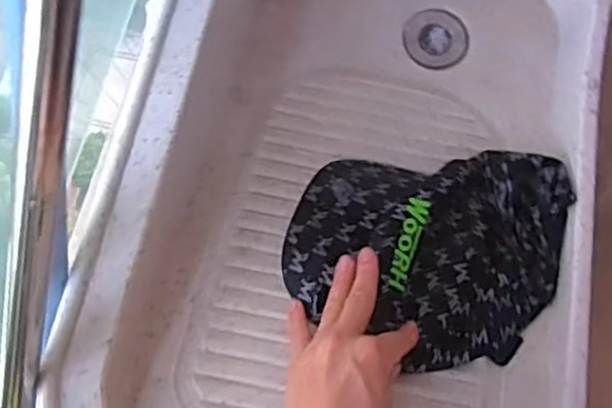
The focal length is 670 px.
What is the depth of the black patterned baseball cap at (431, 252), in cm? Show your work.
Endpoints: (281, 263), (561, 263)
Physical span ~ 22.3 cm
Span in pixels = 561 - 281 = 280 px
Distance = focal length * physical span / span in pixels = 670 * 22.3 / 280 = 53.4 cm
